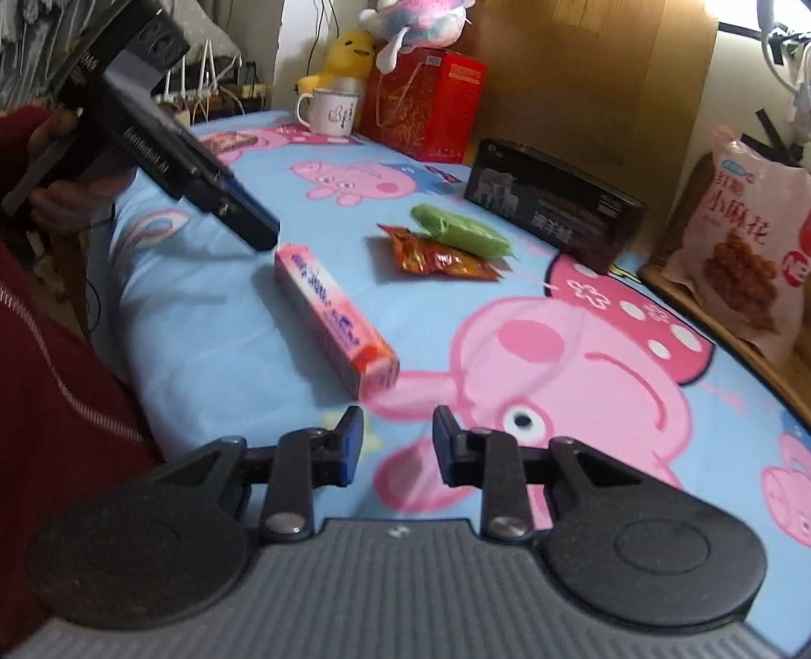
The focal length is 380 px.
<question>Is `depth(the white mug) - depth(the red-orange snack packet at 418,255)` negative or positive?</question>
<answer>positive</answer>
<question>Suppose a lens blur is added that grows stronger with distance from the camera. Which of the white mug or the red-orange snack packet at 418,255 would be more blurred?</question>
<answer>the white mug</answer>
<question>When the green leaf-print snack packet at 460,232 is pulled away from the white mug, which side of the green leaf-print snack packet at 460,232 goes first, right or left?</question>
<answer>right</answer>
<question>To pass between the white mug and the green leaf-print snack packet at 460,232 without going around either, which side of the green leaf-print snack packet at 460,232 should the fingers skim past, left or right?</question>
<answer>left</answer>
